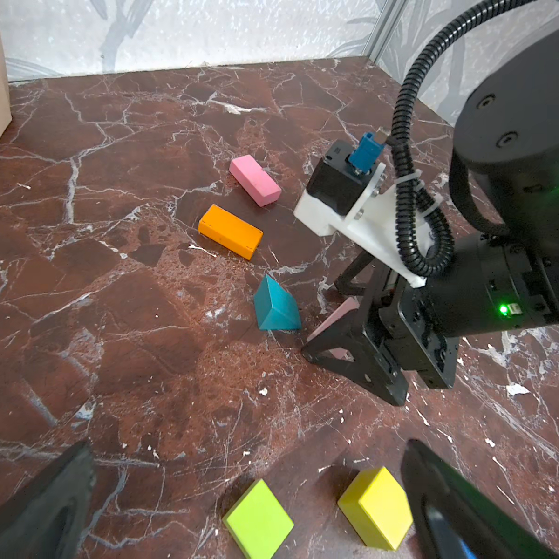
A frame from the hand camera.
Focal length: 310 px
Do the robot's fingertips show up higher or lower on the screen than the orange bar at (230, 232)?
The robot's fingertips are lower in the frame.
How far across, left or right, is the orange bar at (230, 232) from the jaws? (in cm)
Roughly 1.3 centimeters left for the orange bar at (230, 232).
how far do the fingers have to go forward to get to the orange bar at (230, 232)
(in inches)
8.9 inches in the pointing direction.
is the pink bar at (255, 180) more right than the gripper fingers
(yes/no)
Yes
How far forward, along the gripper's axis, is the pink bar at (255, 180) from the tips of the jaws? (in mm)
Still 297 millimeters.
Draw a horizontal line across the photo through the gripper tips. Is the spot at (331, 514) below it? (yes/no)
Yes.
